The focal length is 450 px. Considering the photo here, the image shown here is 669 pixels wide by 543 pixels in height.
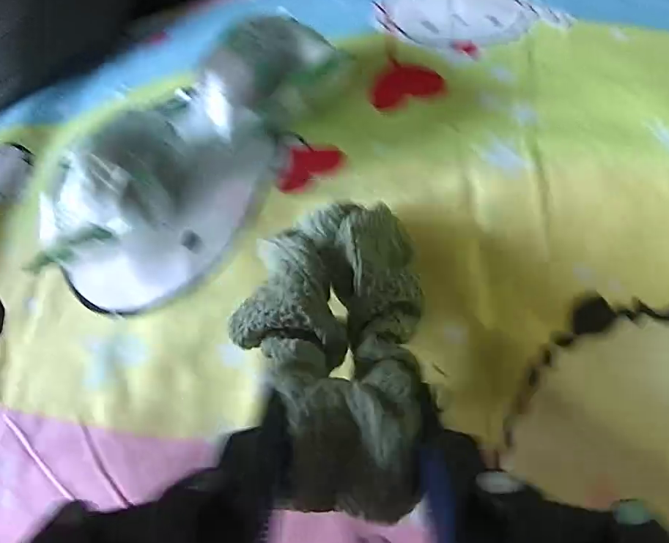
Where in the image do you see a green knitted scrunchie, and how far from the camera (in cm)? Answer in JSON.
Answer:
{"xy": [342, 347], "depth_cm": 12.2}

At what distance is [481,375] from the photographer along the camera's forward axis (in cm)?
13.6

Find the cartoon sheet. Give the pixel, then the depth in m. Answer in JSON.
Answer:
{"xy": [555, 187], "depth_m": 0.161}

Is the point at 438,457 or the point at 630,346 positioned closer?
the point at 438,457

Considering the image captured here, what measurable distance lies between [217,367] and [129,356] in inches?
1.82

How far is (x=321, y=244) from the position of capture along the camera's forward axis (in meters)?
0.135

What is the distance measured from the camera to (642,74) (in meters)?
0.180

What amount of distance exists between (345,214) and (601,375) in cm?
9.8

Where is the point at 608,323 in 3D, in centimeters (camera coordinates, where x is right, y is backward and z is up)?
(9.3, -13.3, -1.7)

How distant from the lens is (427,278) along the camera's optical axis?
0.157 meters

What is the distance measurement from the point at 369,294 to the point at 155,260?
0.385 ft

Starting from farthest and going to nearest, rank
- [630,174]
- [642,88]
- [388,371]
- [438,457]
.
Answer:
1. [642,88]
2. [630,174]
3. [388,371]
4. [438,457]

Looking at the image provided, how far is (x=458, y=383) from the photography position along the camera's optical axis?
0.138m

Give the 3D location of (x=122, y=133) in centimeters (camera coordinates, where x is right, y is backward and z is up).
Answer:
(-9.1, -17.0, 5.9)

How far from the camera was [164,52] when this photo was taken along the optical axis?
312mm

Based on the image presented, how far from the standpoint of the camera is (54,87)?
33.3 cm

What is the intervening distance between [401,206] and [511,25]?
0.490ft

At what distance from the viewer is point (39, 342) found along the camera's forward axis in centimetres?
19.6

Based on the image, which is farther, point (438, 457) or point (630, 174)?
point (630, 174)
